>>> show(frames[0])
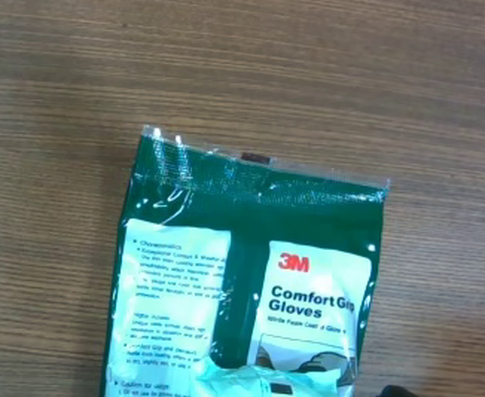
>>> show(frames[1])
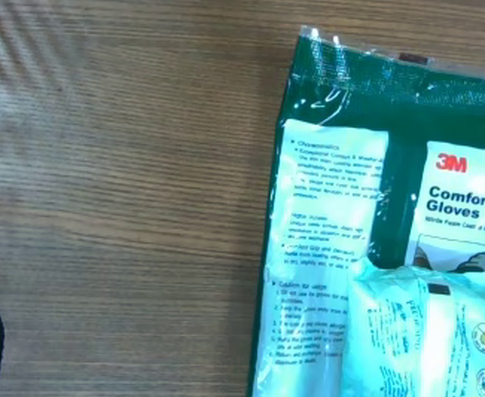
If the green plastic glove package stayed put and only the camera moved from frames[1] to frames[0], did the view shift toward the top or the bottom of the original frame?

the top

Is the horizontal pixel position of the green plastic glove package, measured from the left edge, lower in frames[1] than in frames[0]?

no

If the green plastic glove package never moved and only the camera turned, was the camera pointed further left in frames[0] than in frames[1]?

no

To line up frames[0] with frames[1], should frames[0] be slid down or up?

up

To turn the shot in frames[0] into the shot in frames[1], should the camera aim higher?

no

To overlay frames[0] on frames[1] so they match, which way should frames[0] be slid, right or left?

right

